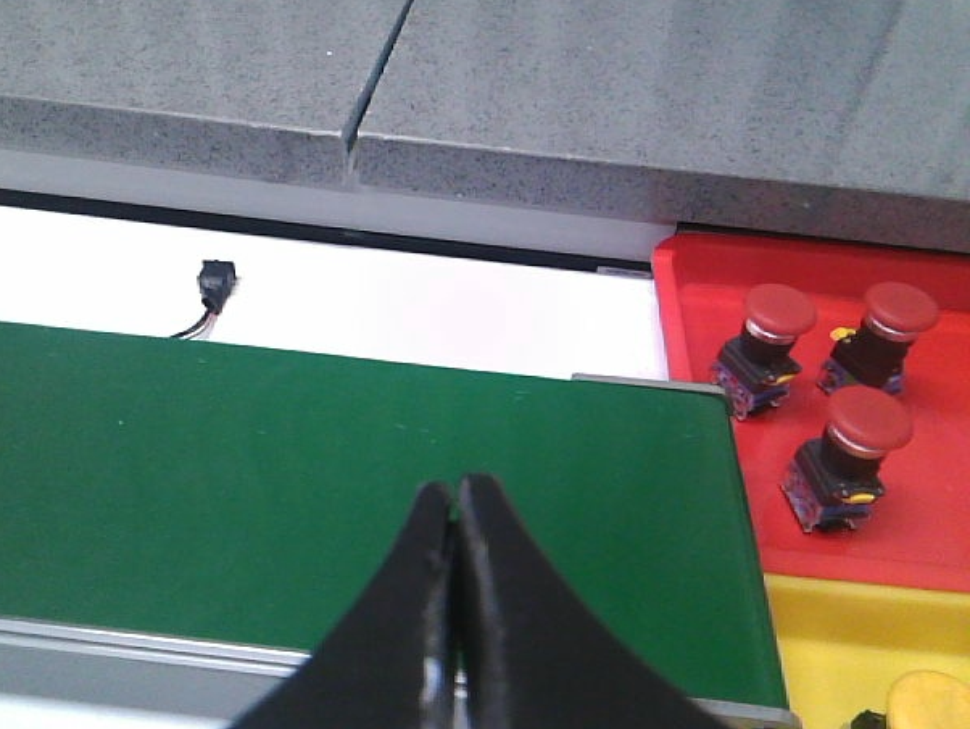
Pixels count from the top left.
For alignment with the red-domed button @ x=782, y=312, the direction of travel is right.
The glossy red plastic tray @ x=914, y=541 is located 0.386 meters from the end effector's fingertips.
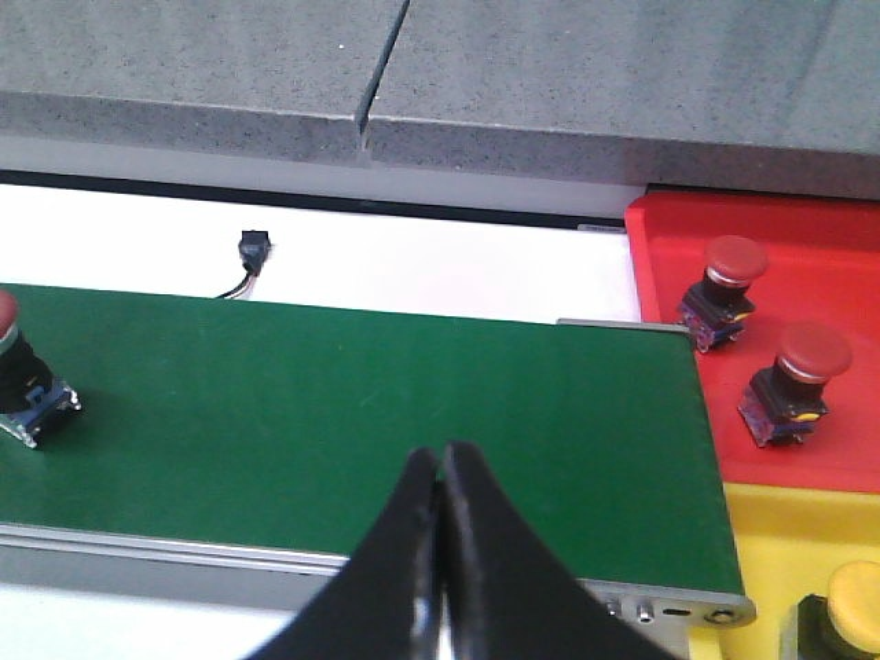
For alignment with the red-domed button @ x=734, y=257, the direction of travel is right.
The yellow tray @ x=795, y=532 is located 0.332 meters from the end effector's fingertips.
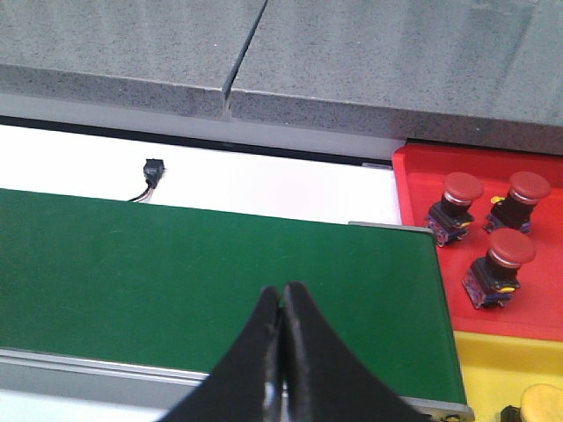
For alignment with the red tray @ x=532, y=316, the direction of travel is right.
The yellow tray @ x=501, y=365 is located 0.330 meters from the end effector's fingertips.
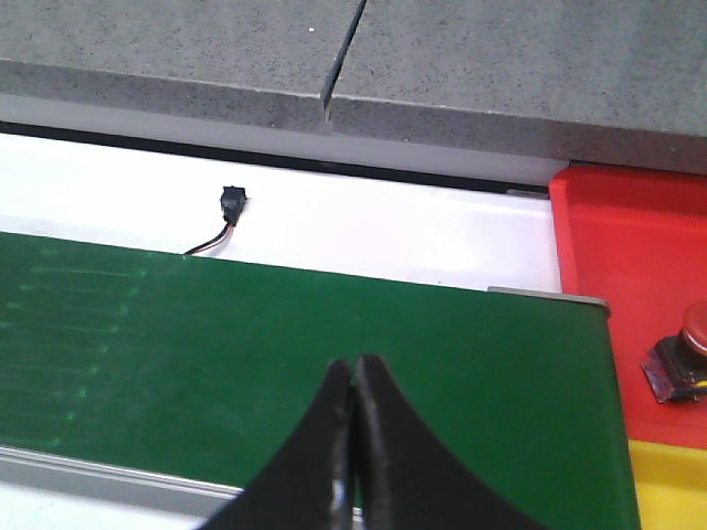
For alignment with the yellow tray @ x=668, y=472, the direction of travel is right.
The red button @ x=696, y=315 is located 0.312 meters from the end effector's fingertips.
